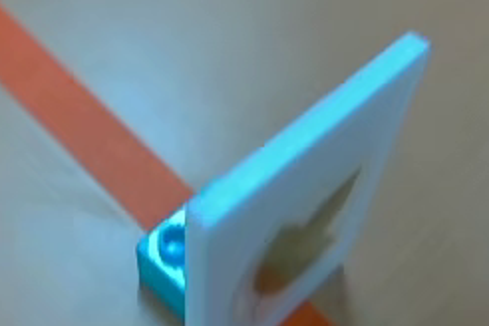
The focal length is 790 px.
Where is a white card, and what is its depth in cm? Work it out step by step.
Location: (273, 227)
Endpoints: (185, 312), (421, 76)
Size in the image = √((421 - 185)² + (312 - 76)²) = 334 px
Physical size ≈ 7.0 cm
Depth = focal length × physical size / size in the image = 790 × 7.0 / 334 = 16.6 cm
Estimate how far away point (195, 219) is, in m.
0.132
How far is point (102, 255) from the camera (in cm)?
22.2
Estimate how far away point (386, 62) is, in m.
0.154
